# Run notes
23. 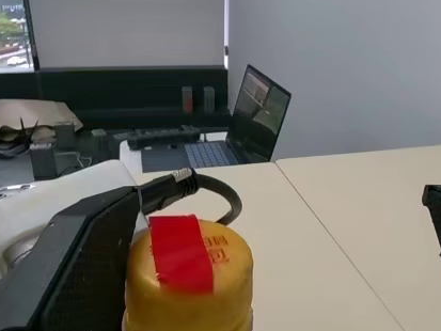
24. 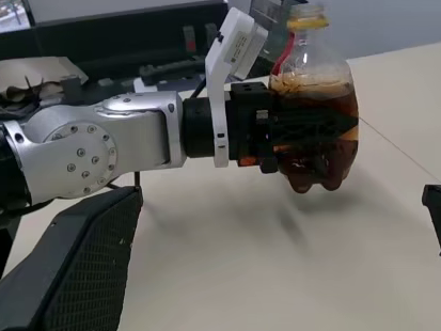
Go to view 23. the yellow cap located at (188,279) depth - 8.6cm
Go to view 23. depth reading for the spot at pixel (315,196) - 62.0cm
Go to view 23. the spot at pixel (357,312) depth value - 40.3cm
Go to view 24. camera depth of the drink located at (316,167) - 37.1cm
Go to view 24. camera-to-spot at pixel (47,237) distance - 7.5cm
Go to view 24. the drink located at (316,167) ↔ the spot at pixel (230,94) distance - 10.1cm
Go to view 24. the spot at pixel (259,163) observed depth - 36.2cm
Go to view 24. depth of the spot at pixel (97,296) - 7.5cm
